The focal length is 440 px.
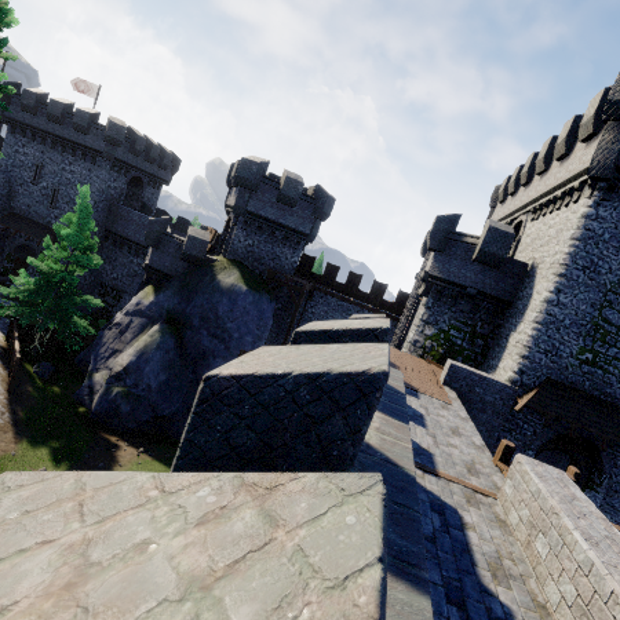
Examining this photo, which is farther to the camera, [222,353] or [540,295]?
[222,353]

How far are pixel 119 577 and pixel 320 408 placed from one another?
2.20 m

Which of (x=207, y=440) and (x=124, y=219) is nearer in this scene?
(x=207, y=440)

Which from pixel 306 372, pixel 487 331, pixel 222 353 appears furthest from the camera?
pixel 222 353

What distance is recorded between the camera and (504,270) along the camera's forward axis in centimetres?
2165

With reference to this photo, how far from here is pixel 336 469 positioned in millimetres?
3065

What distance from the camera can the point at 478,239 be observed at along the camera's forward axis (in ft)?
73.0

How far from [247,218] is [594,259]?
69.8ft

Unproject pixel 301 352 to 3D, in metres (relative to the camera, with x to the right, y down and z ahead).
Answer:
(-0.07, 0.39, 3.95)

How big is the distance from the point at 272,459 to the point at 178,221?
4550cm

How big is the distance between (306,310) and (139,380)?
1327 centimetres

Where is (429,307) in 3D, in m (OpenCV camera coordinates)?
(6.77, -0.07, 24.47)

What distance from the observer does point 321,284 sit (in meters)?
35.0

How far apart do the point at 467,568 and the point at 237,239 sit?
91.3 feet

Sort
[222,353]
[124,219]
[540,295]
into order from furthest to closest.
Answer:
[124,219] > [222,353] > [540,295]

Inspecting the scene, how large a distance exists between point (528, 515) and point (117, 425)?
23.7 metres

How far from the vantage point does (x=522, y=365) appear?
17.7 m

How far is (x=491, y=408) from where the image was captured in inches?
701

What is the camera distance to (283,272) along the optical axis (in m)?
32.8

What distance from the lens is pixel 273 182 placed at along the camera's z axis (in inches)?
1208

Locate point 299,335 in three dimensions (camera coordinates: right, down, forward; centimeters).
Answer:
(-13, 37, 613)

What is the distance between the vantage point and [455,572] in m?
5.51

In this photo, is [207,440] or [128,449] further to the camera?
[128,449]
